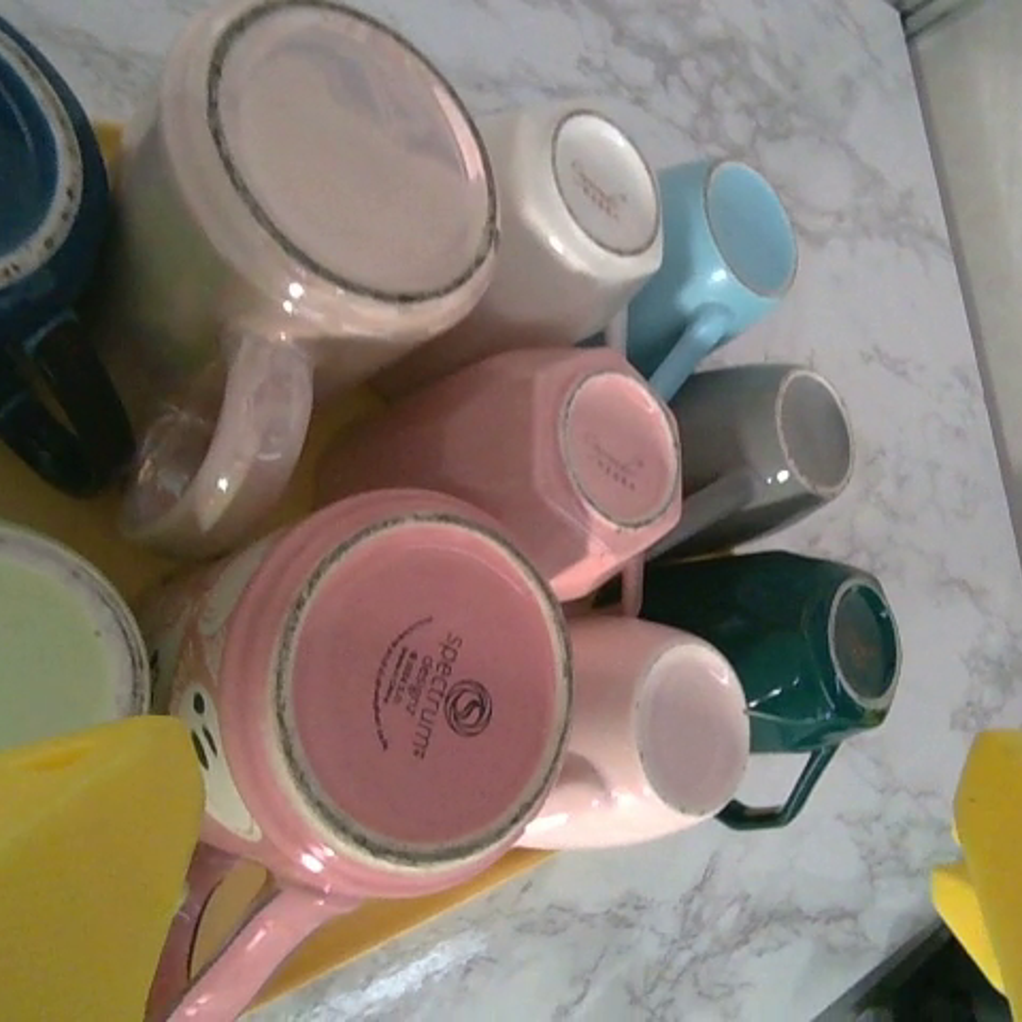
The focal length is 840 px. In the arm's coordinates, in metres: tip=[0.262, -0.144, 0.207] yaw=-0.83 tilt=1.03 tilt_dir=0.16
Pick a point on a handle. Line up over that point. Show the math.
Handle: at (79, 456)
Spot straight below the gripper: (290, 756)
Gap right in the picture ≈ -0.027 m
Gap up in the picture ≈ 0.075 m
Picture right, in the arm's axes = (cos(yaw), sin(yaw)) = (cos(-0.83), sin(-0.83)) = (0.675, -0.738)
Picture up, in the arm's axes = (-sin(yaw), cos(yaw)) = (0.738, 0.675)
Move = gap right * picture right + gap up * picture up = -0.027 * (0.675, -0.738) + 0.075 * (0.738, 0.675) = (0.037, 0.071) m
Target = tip + move = (0.262, -0.144) + (0.037, 0.071) = (0.299, -0.073) m
Distance to move = sqrt(0.037^2 + 0.071^2) = 0.080 m
Already lined up (within 0.02 m)? 0.080 >= 0.02, so no
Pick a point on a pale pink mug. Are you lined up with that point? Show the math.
Pale pink mug: at (350, 693)
Spot straight below the gripper: (290, 756)
Gap right in the picture ≈ 0.012 m
Gap up in the picture ≈ 0.012 m
Picture right, in the arm's axes = (cos(yaw), sin(yaw)) = (cos(-0.83), sin(-0.83)) = (0.675, -0.738)
Picture up, in the arm's axes = (-sin(yaw), cos(yaw)) = (0.738, 0.675)
Move = gap right * picture right + gap up * picture up = 0.012 * (0.675, -0.738) + 0.012 * (0.738, 0.675) = (0.017, -0.001) m
Target = tip + move = (0.262, -0.144) + (0.017, -0.001) = (0.279, -0.145) m
Distance to move = sqrt(0.017^2 + (-0.001)^2) = 0.017 m
Lined up (within 0.02 m)? 0.017 < 0.02, so yes
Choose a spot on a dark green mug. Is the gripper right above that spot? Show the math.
Dark green mug: at (803, 627)
Spot straight below the gripper: (290, 756)
Gap right in the picture ≈ 0.184 m
Gap up in the picture ≈ 0.042 m
Picture right, in the arm's axes = (cos(yaw), sin(yaw)) = (cos(-0.83), sin(-0.83)) = (0.675, -0.738)
Picture up, in the arm's axes = (-sin(yaw), cos(yaw)) = (0.738, 0.675)
Move = gap right * picture right + gap up * picture up = 0.184 * (0.675, -0.738) + 0.042 * (0.738, 0.675) = (0.155, -0.107) m
Target = tip + move = (0.262, -0.144) + (0.155, -0.107) = (0.417, -0.251) m
Distance to move = sqrt(0.155^2 + (-0.107)^2) = 0.188 m
Lined up (within 0.02 m)? 0.188 >= 0.02, so no
